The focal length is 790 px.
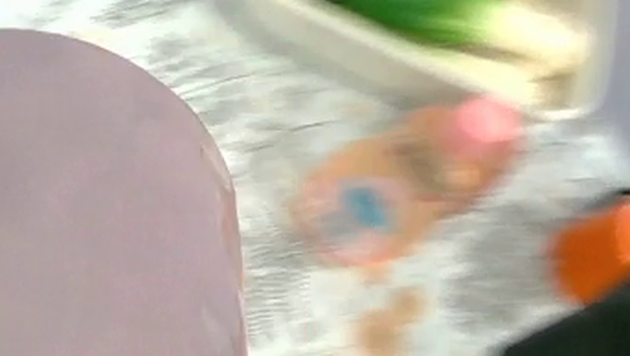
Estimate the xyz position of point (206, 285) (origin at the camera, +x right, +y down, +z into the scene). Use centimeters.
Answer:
(-1.6, 1.6, 11.7)

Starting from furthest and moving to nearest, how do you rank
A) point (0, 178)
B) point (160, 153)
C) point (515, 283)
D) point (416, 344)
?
point (515, 283) > point (416, 344) > point (160, 153) > point (0, 178)

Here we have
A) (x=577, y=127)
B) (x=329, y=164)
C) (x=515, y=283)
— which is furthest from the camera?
(x=577, y=127)

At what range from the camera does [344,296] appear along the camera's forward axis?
0.633 m

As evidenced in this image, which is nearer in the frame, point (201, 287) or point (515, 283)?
point (201, 287)

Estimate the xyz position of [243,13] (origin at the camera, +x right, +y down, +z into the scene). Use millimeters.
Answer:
(-61, -133, 668)

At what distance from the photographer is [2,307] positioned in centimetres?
8.8

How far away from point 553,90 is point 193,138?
0.675 metres

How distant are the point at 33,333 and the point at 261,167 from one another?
55.7cm

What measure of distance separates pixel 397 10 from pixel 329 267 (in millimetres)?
222

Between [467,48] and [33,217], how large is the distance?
67.8cm

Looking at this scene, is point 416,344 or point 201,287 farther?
point 416,344

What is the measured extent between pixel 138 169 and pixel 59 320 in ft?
0.111

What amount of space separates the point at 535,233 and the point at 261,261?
0.285 metres

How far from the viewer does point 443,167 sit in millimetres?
498

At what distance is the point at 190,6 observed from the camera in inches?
26.55

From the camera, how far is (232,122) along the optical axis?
2.128 feet

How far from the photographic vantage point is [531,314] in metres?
0.715

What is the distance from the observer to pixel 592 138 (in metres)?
0.843

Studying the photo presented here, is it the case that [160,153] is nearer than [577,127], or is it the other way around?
[160,153]

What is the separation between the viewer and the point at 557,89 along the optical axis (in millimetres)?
763

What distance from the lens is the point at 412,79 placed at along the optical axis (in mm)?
687

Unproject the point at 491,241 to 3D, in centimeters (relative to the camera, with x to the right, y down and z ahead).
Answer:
(15.6, 5.9, 72.7)
